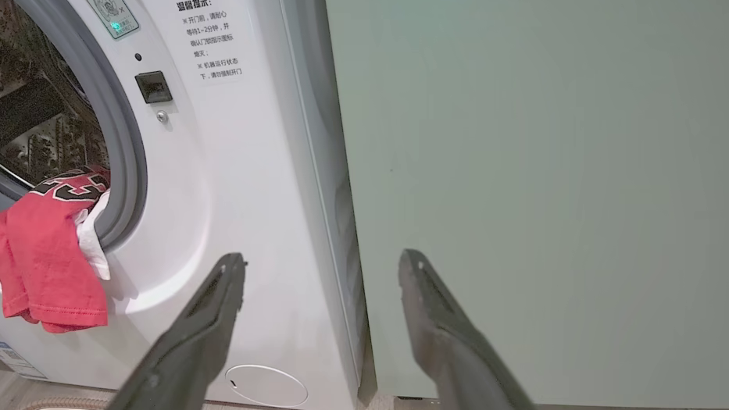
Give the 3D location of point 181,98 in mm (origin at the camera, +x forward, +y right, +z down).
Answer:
(267, -135, -79)

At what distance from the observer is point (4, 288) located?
388 millimetres

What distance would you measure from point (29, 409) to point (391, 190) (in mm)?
521

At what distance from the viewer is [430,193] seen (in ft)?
0.938

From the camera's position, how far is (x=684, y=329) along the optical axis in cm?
36.0

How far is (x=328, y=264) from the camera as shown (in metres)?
0.345

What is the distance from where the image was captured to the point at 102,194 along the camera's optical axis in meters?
0.395

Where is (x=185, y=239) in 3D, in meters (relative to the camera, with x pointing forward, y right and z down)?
(0.357, -0.175, 0.035)

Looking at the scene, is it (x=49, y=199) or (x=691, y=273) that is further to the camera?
(x=49, y=199)

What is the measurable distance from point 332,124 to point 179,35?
0.116m

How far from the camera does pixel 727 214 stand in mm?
282

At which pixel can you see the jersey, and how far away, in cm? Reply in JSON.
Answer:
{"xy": [48, 262], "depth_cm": 35.9}

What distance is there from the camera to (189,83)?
24.1 centimetres

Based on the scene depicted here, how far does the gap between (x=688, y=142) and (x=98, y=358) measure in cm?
67.8

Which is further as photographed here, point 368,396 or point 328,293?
point 368,396

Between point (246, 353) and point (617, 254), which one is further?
point (246, 353)

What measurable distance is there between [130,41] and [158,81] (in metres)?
0.032

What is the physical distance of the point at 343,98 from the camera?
247 millimetres
